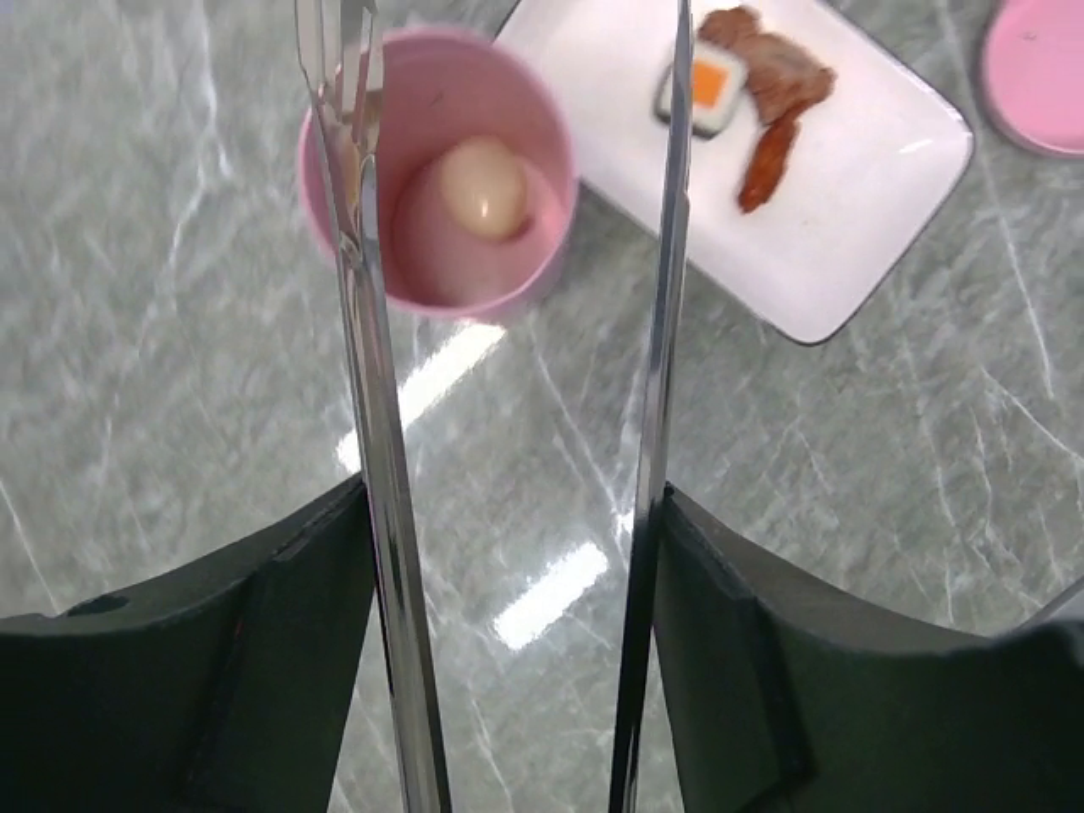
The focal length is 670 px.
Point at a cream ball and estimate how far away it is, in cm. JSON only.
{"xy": [483, 178], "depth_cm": 35.4}
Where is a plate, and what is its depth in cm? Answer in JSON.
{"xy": [883, 151], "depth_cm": 37.7}
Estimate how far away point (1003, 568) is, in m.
0.419
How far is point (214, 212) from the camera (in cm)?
40.0
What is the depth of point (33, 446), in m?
0.417
